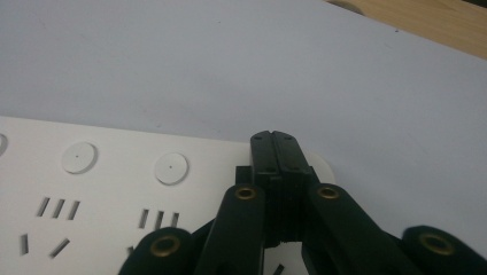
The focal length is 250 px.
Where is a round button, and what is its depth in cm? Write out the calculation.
Location: (171, 164)
Edges: (155, 169), (187, 169)
Size in the image = 187 - 155 = 32 px
Physical size ≈ 1.4 cm
Depth = focal length × physical size / size in the image = 250 × 1.4 / 32 = 10.9 cm
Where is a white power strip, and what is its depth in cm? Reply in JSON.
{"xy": [102, 185], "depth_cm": 10.5}
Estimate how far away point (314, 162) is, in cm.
9.7
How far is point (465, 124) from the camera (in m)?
0.159
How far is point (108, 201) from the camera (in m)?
0.102
